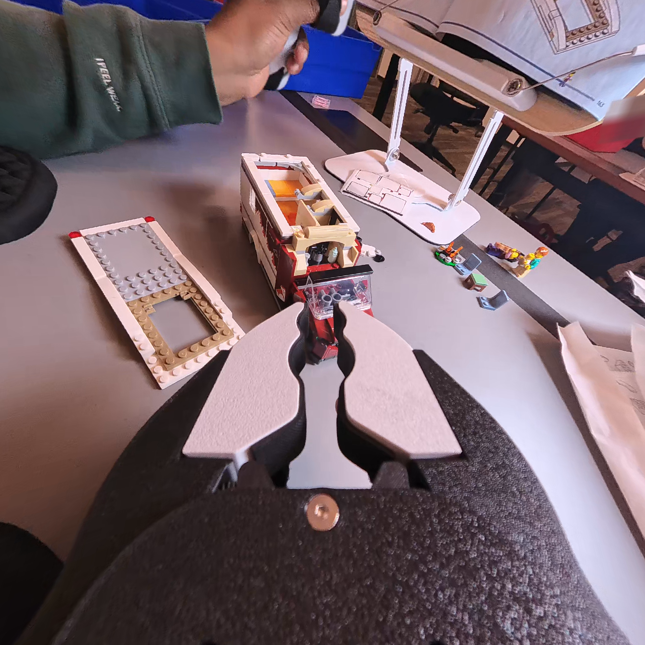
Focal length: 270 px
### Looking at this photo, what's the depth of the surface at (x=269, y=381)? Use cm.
8.2 cm.

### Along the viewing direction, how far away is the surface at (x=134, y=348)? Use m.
0.183 m.

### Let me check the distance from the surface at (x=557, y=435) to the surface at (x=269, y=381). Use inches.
10.4 in.

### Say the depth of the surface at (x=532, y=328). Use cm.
30.1 cm.

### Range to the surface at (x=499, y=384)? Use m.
0.241 m.

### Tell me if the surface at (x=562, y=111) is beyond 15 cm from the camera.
Yes.

